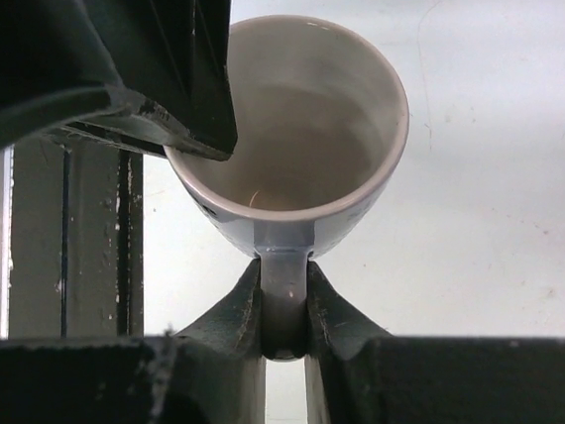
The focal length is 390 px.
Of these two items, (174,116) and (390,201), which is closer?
(174,116)

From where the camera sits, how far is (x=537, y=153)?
1.312 feet

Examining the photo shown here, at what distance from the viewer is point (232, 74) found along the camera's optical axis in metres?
0.128

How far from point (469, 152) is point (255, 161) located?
0.323 meters

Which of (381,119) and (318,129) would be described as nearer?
(381,119)

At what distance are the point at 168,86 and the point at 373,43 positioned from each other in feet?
1.245

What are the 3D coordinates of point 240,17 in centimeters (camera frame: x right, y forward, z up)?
(-4.6, 42.5, 21.2)

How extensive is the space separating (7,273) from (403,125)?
0.465m

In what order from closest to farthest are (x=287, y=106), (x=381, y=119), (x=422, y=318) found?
(x=381, y=119), (x=287, y=106), (x=422, y=318)

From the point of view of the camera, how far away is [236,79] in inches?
5.12

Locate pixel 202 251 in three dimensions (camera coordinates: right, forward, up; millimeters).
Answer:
(-84, 412, -41)

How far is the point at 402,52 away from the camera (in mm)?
414

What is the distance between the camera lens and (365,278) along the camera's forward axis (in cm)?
40.1

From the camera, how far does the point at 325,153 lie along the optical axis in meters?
0.151

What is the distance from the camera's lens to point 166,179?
0.419 metres

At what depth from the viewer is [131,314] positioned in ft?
1.360

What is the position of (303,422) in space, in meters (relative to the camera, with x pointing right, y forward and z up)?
(0.022, 0.394, -0.219)

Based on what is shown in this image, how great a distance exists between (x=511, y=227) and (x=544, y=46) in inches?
7.74

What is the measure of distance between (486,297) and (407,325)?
0.086m

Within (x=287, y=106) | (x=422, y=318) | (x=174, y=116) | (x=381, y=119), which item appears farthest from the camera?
(x=422, y=318)

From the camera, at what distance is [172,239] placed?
41.5 centimetres

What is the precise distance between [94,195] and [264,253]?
0.362 meters

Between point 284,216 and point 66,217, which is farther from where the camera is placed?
point 66,217
